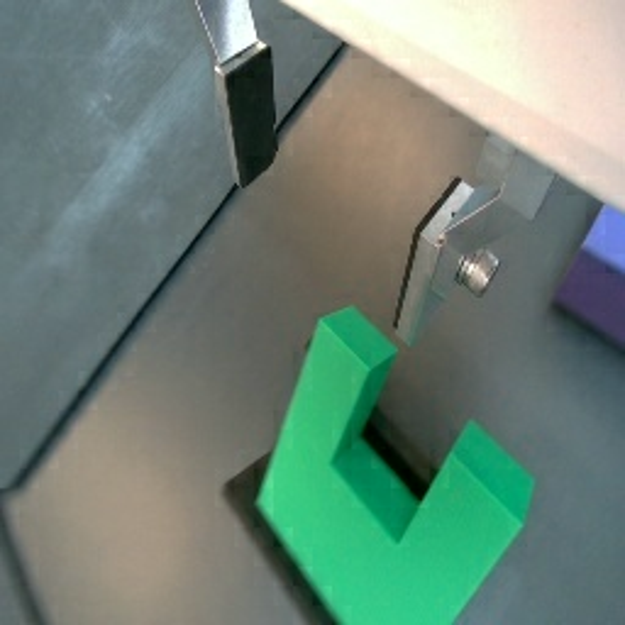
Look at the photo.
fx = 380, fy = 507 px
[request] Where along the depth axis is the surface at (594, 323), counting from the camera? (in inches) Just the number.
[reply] 8.9
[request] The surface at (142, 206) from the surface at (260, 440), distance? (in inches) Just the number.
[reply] 6.8
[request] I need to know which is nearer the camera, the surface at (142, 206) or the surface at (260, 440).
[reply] surface at (260, 440)
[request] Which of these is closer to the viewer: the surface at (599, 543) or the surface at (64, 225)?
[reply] surface at (599, 543)
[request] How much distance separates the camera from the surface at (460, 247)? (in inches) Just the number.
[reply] 4.1
